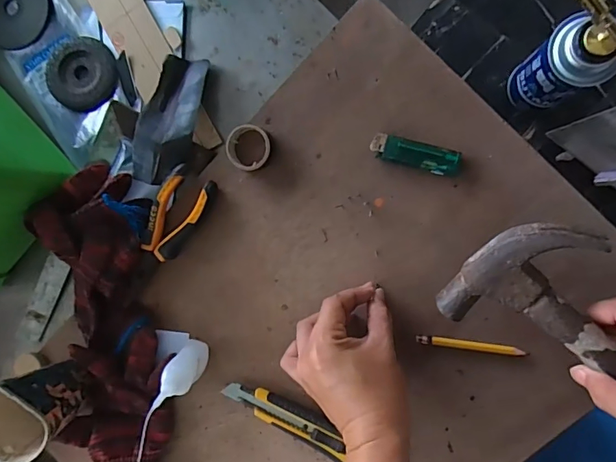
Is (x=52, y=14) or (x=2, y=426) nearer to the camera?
(x=2, y=426)

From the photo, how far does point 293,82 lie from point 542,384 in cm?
37.0

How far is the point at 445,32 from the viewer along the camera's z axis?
0.599 metres

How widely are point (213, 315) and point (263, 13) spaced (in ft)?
1.026

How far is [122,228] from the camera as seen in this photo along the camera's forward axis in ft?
1.490

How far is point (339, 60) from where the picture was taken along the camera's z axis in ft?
1.438

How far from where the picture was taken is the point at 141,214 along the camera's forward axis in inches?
18.34

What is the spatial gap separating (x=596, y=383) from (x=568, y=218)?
0.483 ft

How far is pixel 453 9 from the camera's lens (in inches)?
23.41

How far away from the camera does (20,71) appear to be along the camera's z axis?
0.509 m

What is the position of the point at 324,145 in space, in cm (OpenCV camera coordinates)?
(1.6, -8.3, 44.6)

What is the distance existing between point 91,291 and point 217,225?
0.141 metres

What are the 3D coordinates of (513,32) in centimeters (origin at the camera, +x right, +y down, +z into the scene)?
(26.1, -25.2, 58.6)

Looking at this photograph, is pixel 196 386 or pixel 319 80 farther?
pixel 196 386

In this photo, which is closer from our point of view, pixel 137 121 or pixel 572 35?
pixel 572 35

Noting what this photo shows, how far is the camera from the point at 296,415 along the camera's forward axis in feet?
1.515

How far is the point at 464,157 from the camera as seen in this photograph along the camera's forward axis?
423 millimetres

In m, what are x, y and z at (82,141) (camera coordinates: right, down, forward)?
(-0.237, -0.094, 0.484)

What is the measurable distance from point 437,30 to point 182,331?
0.489 meters

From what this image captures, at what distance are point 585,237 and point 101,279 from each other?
0.424m

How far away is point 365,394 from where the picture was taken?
14.11 inches
